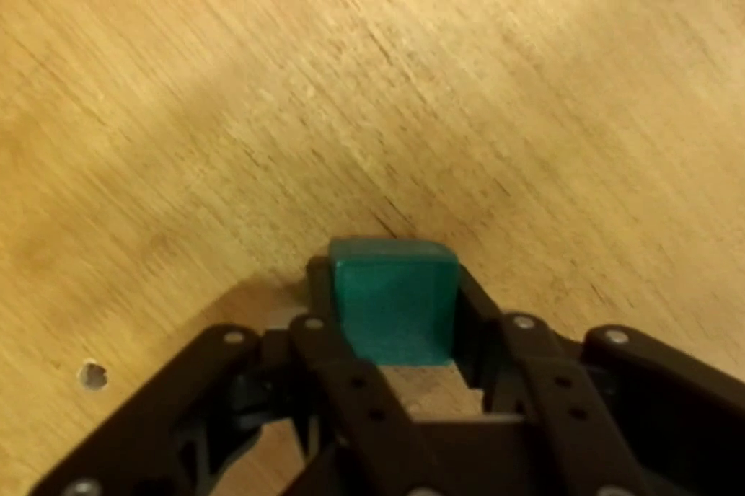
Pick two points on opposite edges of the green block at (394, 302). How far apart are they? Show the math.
Physical span ≈ 3.7 cm
Opposite edges: (394, 239), (394, 364)
Span in the image = 364 - 239 = 125 px
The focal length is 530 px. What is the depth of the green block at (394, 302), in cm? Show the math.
Distance from the camera = focal length × physical span / span in the image = 530 × 3.7 / 125 = 15.7 cm
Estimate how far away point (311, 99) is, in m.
0.165
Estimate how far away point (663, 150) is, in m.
0.166
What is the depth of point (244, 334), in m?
0.120
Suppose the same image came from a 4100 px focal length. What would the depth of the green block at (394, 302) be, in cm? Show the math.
Distance from the camera = focal length × physical span / span in the image = 4100 × 3.7 / 125 = 121.4 cm
